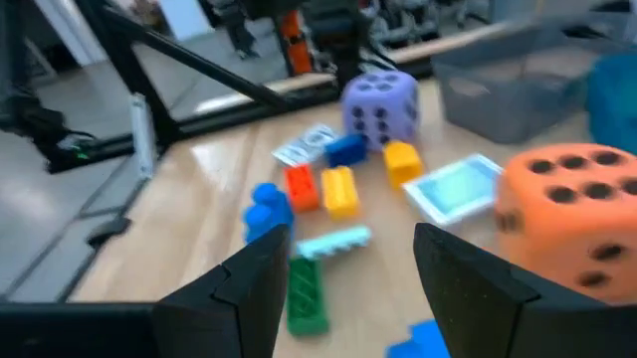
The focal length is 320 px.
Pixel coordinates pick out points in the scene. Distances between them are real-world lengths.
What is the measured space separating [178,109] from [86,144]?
271.8cm

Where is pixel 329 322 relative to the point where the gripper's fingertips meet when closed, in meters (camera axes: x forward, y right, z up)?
(0.146, -0.003, -0.094)

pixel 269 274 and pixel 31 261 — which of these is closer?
pixel 269 274

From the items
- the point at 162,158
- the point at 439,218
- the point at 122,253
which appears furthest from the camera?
the point at 162,158

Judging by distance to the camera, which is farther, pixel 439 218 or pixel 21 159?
pixel 21 159

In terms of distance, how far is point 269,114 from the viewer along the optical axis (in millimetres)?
591

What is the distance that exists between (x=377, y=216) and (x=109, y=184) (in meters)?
2.695

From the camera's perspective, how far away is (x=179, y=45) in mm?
524

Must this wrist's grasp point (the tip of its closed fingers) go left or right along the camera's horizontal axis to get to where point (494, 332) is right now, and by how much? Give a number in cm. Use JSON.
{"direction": "right", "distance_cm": 2.5}

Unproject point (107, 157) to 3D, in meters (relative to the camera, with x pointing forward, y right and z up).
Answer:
(0.645, -0.428, 0.047)

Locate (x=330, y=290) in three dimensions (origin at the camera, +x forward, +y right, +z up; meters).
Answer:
(0.278, 0.009, -0.095)

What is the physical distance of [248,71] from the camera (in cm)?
312.7

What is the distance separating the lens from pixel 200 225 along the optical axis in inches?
15.74

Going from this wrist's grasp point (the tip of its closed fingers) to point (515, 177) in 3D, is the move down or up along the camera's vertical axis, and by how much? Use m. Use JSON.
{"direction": "up", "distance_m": 0.021}

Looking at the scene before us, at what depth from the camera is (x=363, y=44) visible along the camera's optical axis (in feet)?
1.738

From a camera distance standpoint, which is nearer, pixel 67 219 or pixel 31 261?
pixel 31 261

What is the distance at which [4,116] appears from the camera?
55.0 centimetres

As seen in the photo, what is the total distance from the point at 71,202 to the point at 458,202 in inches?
113.66

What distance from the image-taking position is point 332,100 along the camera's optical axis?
1.907 ft

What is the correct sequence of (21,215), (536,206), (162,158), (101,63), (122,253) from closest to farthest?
(536,206)
(122,253)
(162,158)
(21,215)
(101,63)

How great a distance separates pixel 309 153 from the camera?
1.397 ft

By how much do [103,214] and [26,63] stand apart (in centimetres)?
183.5

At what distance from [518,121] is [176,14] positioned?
537.5 cm

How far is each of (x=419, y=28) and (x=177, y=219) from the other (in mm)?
1983

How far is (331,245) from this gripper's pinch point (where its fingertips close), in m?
0.177

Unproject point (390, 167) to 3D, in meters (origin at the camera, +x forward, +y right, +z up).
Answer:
(0.346, 0.075, 0.014)

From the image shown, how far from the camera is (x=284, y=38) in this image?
7.989 ft
